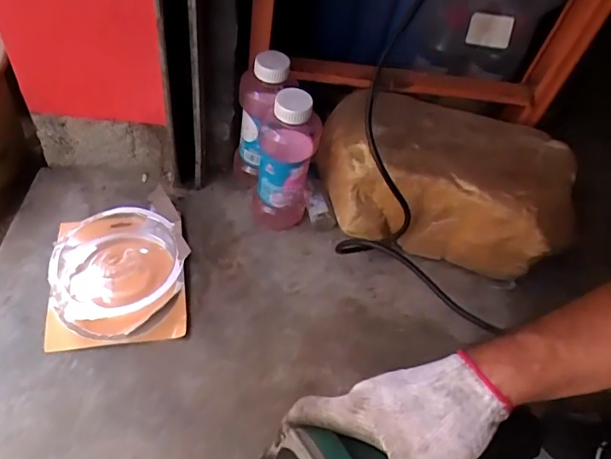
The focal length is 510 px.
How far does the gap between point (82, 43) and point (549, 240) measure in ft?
1.904

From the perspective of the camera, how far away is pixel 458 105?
2.388 ft

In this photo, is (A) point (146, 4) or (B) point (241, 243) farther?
(B) point (241, 243)

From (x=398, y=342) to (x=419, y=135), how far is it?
10.33 inches

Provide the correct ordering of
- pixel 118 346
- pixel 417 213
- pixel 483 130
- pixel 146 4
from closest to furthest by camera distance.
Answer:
pixel 146 4, pixel 118 346, pixel 417 213, pixel 483 130

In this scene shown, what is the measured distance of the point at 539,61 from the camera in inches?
27.86

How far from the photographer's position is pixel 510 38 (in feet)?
2.517

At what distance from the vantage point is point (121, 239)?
0.652 m

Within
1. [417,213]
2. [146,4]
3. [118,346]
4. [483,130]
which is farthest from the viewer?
[483,130]

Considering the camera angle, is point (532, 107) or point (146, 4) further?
point (532, 107)

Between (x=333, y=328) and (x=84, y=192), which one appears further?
(x=84, y=192)

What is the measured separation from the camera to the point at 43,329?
55.5 centimetres

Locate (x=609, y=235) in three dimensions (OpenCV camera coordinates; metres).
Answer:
(0.479, 0.010, 0.836)

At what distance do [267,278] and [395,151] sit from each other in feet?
0.729

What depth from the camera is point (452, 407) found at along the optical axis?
33.4 centimetres

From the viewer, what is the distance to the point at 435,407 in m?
0.336

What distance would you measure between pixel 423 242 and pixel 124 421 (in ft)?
1.340

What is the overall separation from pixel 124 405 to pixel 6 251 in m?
0.264

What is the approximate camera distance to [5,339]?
547mm

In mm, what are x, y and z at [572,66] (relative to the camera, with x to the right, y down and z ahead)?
(337, -206, 667)

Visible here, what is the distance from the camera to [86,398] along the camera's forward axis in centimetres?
52.1

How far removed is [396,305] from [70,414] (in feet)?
1.281

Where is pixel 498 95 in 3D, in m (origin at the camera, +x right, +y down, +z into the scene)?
(0.273, -0.190, 0.744)
